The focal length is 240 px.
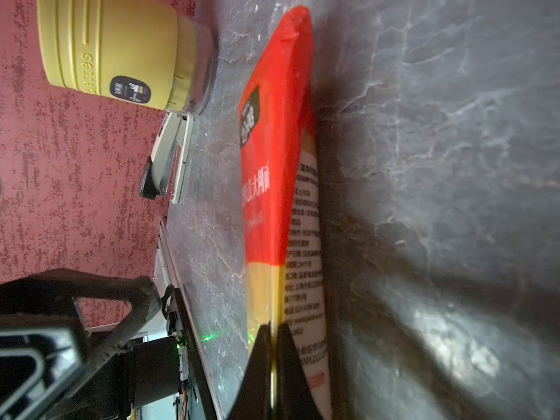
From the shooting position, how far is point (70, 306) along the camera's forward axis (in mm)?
129

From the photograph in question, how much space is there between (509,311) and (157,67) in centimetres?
31.5

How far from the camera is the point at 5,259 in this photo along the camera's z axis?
0.411m

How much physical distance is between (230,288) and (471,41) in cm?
22.1

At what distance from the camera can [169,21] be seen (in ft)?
0.800

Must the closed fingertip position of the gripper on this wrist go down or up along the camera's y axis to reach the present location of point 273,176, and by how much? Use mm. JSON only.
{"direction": "up", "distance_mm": 61}

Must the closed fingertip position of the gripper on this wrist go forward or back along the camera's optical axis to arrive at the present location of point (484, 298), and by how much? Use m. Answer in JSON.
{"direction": "back", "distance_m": 0.017}

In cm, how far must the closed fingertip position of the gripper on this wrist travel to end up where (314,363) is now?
2.3

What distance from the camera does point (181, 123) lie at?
0.344 meters

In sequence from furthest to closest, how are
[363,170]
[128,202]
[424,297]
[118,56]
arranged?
[128,202]
[118,56]
[363,170]
[424,297]

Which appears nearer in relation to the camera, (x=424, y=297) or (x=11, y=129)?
(x=424, y=297)

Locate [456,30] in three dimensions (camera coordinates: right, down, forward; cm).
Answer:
(6.2, -5.9, 8.5)

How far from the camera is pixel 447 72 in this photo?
87mm

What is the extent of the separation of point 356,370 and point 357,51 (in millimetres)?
144

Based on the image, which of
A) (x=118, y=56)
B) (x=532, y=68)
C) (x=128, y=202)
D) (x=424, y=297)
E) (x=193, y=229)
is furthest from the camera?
(x=128, y=202)

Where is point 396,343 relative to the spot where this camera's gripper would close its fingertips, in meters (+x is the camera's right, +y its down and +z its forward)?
(0.052, 0.003, 0.004)

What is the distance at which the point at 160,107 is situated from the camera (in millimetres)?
288

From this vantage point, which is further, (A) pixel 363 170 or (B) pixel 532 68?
(A) pixel 363 170

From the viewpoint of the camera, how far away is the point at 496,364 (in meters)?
0.076

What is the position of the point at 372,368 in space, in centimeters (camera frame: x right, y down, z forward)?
(4.1, 6.5, 10.8)

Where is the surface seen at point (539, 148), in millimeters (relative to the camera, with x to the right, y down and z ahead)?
(72, -16, 69)

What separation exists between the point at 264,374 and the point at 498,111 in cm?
10.4

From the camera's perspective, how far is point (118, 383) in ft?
0.784

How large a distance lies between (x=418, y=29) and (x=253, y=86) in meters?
0.073

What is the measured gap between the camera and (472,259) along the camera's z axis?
0.263 feet

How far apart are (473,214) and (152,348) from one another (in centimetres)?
33.7

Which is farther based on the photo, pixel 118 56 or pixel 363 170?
pixel 118 56
